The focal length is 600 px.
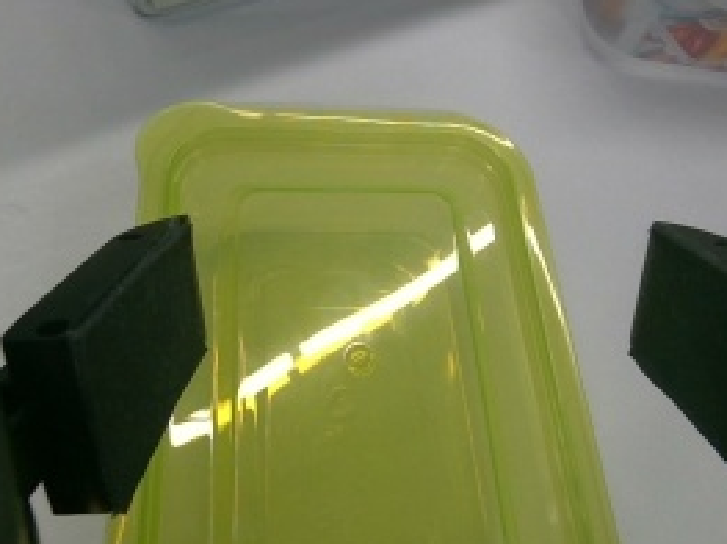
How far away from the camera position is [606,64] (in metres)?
0.274

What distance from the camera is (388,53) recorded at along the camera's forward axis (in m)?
0.257

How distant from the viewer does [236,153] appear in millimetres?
170

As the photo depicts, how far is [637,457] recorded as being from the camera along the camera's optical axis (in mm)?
195

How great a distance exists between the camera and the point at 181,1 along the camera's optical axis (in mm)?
247

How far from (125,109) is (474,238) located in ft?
0.465

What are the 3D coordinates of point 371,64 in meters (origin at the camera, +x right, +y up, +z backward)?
(0.004, 0.088, -0.253)

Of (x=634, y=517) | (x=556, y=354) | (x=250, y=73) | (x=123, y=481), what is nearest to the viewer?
(x=123, y=481)

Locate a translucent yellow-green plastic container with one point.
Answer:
(374,396)

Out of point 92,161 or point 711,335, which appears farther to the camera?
point 92,161

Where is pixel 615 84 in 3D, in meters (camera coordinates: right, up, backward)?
(0.115, 0.086, -0.269)

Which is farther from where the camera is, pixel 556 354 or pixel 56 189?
pixel 56 189

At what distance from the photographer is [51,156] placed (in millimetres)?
213

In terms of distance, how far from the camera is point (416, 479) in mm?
175

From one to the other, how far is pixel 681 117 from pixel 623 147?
0.039 m

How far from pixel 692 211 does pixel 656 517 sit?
125 millimetres

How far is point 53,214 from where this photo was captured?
0.204 m

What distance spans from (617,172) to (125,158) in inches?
7.62
